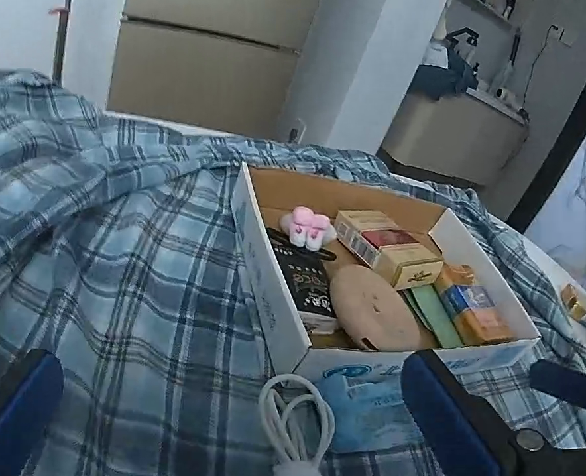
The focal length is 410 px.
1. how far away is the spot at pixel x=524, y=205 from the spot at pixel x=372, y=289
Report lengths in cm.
I'd say 208.0 cm.
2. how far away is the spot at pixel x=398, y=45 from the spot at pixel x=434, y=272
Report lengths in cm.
I'd say 120.1 cm.
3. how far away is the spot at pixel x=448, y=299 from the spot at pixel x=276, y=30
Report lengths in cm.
I'd say 97.2 cm.
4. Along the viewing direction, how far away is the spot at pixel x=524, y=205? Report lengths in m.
Close to 1.961 m.
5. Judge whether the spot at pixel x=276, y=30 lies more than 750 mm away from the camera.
Yes
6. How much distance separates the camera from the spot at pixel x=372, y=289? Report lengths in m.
Roughly 0.283 m from the viewpoint.
